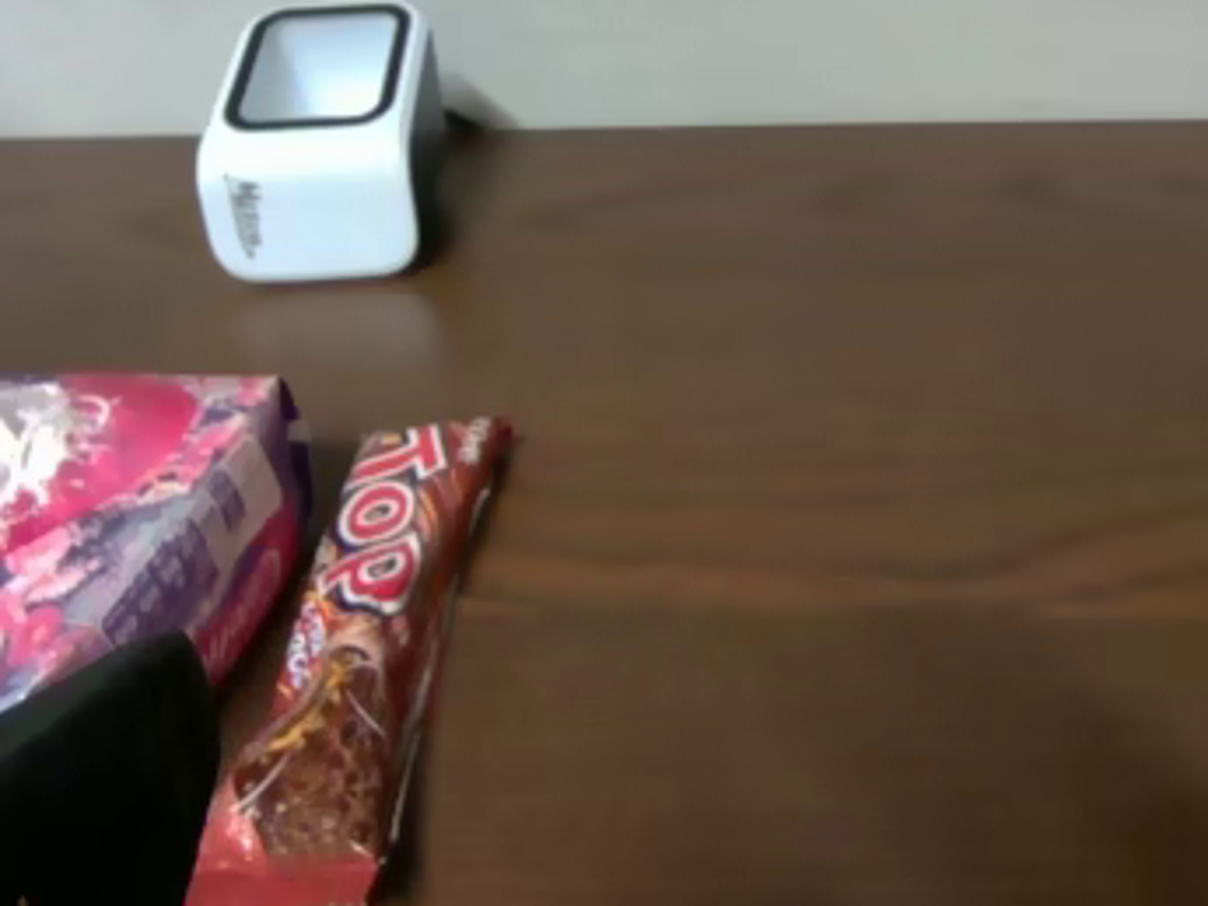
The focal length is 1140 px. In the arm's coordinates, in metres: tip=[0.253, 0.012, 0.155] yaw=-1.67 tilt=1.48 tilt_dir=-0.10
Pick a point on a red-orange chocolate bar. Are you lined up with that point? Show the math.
Red-orange chocolate bar: pixel (355, 669)
Where the gripper would land if it went straight down: below the picture
Offset right in the picture: about -0.104 m
Offset up in the picture: about 0.127 m
Picture right, in the arm's axes = (cos(yaw), sin(yaw)) = (cos(-1.67), sin(-1.67)) = (-0.099, -0.995)
Picture up, in the arm's axes = (-sin(yaw), cos(yaw)) = (0.995, -0.099)
Move = offset right * picture right + offset up * picture up = -0.104 * (-0.099, -0.995) + 0.127 * (0.995, -0.099) = (0.137, 0.091) m
Target = tip + move = (0.253, 0.012) + (0.137, 0.091) = (0.390, 0.103) m
Length of the move = sqrt(0.137^2 + 0.091^2) = 0.164 m
Lined up (within 0.02 m)? 0.164 >= 0.02, so no
